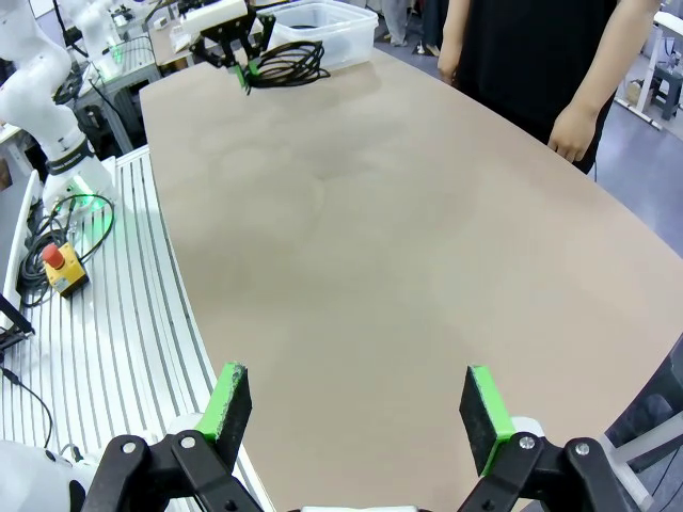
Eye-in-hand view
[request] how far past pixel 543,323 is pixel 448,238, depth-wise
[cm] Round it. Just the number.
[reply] 9
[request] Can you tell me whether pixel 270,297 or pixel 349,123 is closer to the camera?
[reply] pixel 270,297
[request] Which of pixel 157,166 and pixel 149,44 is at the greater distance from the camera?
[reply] pixel 149,44
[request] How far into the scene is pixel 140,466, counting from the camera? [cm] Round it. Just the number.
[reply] 8
